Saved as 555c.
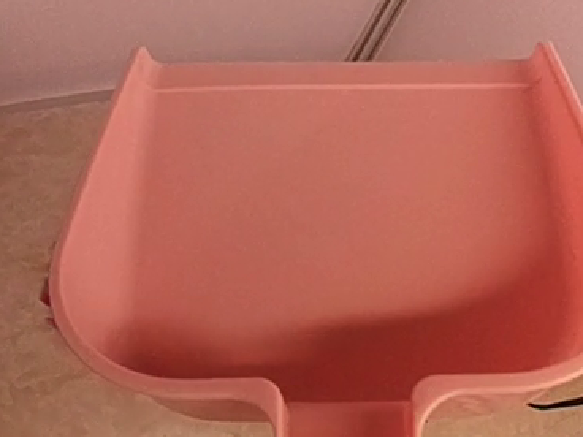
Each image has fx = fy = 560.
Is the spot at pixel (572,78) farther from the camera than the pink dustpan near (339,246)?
Yes.
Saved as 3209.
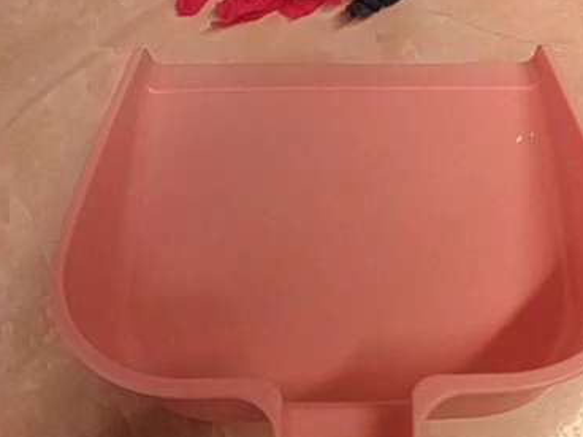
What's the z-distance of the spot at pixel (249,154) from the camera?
Estimated at 16.7 centimeters.
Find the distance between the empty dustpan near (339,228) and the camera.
About 15.2 centimeters.
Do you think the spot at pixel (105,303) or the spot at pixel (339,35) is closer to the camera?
The closer one is the spot at pixel (105,303).
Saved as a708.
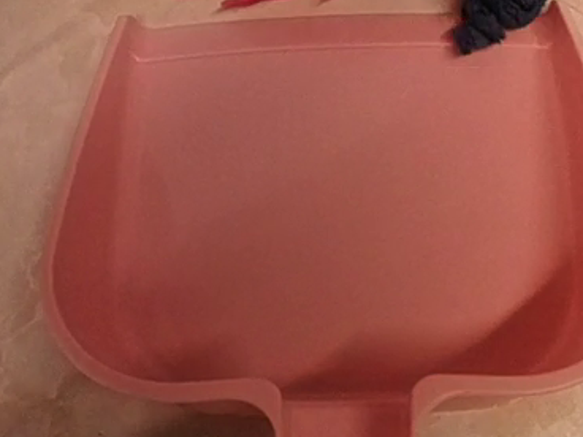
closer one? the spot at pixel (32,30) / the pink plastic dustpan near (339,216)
The closer one is the pink plastic dustpan near (339,216).
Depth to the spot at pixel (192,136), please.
16.6 centimeters or so.
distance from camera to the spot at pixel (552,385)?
About 9.1 centimeters.
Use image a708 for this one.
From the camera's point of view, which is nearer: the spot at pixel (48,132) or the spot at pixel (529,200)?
The spot at pixel (529,200) is closest.
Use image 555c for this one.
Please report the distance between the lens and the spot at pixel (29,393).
About 39.1 centimeters.
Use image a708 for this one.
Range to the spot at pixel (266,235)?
Estimated at 15.2 centimeters.
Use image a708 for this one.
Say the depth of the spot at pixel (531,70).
Its depth is about 15.9 centimeters.
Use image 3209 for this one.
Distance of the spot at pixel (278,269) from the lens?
About 14.8 centimeters.
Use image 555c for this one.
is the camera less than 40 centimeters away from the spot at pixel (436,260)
Yes.
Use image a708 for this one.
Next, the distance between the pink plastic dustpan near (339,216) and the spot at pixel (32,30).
Best guess: 13.7 centimeters.
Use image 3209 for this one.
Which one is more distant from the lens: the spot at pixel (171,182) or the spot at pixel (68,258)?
I'd go with the spot at pixel (171,182).
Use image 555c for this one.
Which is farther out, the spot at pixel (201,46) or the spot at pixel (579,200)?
the spot at pixel (201,46)
